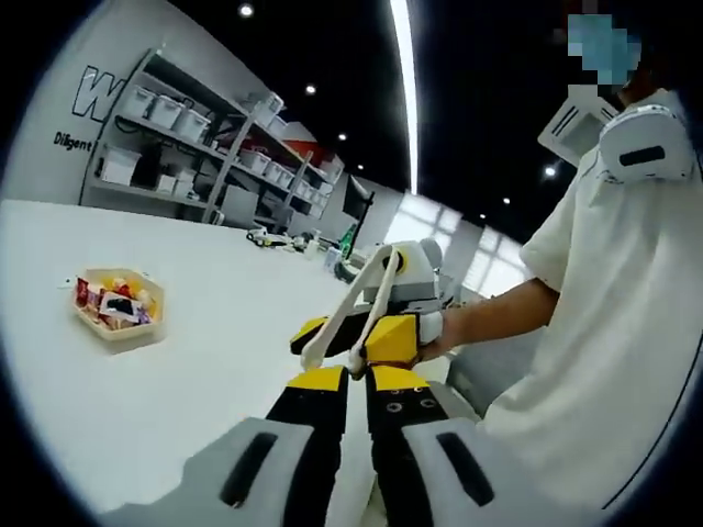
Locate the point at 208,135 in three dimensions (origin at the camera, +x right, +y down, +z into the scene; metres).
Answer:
(-1.782, -1.539, 2.052)

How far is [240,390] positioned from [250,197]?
2.848 metres

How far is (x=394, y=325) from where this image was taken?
0.396 ft

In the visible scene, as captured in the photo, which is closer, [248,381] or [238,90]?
[248,381]

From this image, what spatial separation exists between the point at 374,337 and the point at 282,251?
1.336 meters

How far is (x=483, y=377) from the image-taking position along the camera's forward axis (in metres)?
0.837

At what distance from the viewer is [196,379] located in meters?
0.241

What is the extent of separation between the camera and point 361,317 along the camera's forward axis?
189 mm

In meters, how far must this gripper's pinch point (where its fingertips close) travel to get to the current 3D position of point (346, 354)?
0.433

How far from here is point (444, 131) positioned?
290.9cm

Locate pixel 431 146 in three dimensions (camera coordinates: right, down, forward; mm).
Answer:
(1286, -2015, 3490)

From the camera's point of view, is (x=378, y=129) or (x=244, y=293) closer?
(x=244, y=293)

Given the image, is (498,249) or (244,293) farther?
(498,249)

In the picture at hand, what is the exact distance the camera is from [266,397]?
0.931 ft

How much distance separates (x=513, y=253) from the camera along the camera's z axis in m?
4.643

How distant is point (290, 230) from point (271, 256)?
2303 mm

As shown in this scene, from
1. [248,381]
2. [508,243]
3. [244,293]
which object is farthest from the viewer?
[508,243]

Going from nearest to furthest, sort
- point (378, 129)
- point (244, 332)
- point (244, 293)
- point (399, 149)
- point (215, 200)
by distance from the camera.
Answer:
point (244, 332)
point (244, 293)
point (215, 200)
point (378, 129)
point (399, 149)

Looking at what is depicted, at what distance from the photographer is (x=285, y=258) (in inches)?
48.37

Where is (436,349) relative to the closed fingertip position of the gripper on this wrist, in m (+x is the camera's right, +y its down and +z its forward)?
(0.097, 0.051, 0.125)

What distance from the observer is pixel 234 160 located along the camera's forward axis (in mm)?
2167

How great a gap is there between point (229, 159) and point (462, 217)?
5077 mm

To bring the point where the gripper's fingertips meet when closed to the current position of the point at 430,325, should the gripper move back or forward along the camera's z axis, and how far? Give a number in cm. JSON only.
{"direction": "forward", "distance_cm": 3.5}

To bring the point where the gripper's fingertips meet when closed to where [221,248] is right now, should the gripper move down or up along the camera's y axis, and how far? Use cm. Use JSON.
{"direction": "up", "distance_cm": 11.4}

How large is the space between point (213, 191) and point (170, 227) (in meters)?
1.653

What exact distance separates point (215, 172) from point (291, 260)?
7.344ft

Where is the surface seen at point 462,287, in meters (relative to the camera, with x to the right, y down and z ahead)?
(2.486, 0.549, 5.001)
